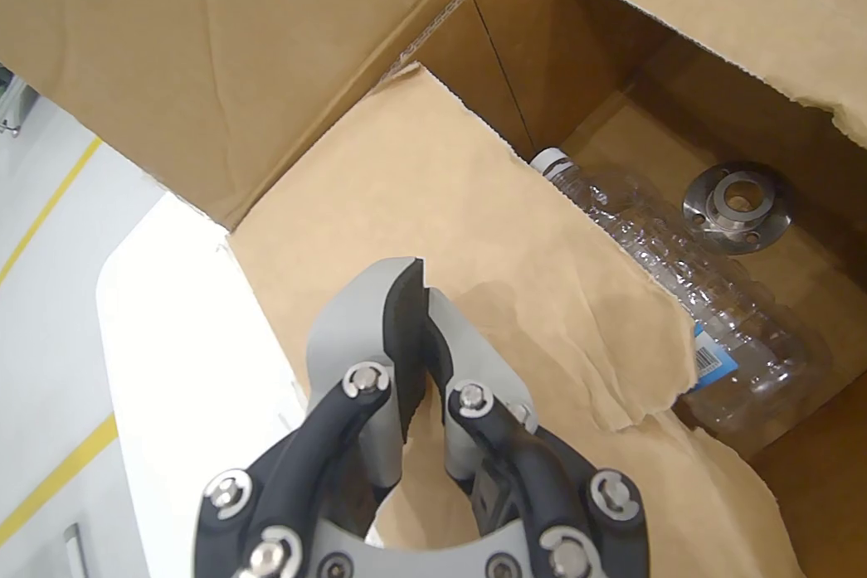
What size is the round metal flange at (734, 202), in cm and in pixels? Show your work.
Physical size ~ 5.5 cm
Edge pixels: (726, 162), (745, 253)
Size in the image = sqrt((745 - 726)**2 + (253 - 162)**2) = 93 px
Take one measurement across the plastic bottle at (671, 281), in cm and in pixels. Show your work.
Physical size ~ 18.4 cm
Edge pixels: (559, 150), (785, 414)
Size in the image = sqrt((785 - 559)**2 + (414 - 150)**2) = 348 px
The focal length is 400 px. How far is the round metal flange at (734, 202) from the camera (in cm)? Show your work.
Distance = focal length * physical size / size in the image = 400 * 5.5 / 93 = 23.7 cm
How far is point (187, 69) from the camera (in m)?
0.15
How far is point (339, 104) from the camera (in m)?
0.17
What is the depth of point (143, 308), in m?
0.47
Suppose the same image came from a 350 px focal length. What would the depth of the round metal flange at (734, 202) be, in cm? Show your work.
Distance = focal length * physical size / size in the image = 350 * 5.5 / 93 = 20.7 cm
